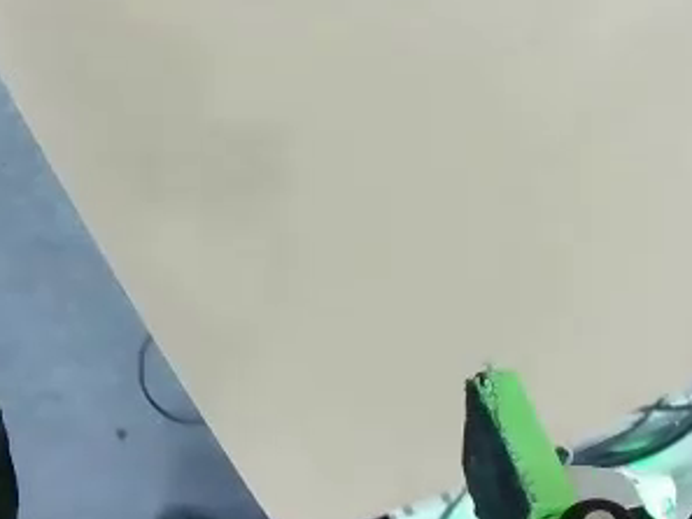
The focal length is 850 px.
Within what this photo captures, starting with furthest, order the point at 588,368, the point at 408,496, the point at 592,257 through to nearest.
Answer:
the point at 408,496, the point at 588,368, the point at 592,257

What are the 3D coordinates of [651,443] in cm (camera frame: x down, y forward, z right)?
(13.7, 59.2, 22.9)

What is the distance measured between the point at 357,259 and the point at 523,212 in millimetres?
73

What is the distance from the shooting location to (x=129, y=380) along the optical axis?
147.1cm

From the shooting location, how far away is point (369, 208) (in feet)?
1.135

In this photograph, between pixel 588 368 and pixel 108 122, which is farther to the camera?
pixel 588 368

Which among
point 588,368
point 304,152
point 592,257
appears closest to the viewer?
point 304,152

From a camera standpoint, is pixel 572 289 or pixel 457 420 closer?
pixel 572 289

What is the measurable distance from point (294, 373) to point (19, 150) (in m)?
1.019

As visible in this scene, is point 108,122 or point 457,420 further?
point 457,420

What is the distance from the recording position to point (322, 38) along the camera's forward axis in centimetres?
31.0

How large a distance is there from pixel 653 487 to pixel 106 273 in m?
1.003

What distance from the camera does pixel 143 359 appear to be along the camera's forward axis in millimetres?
1453

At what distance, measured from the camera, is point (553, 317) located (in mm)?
381

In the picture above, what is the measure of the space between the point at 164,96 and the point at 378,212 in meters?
0.099

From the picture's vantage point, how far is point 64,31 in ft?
0.977

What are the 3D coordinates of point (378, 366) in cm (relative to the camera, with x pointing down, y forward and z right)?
(4.9, 38.5, 1.6)

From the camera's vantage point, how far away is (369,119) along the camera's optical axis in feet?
1.075

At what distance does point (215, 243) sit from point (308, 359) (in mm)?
71

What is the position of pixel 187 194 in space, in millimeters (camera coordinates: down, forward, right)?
(-26, 336, -64)

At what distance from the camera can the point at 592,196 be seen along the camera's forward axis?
1.161 feet

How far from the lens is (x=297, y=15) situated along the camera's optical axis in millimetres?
305

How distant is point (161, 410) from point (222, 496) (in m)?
0.243
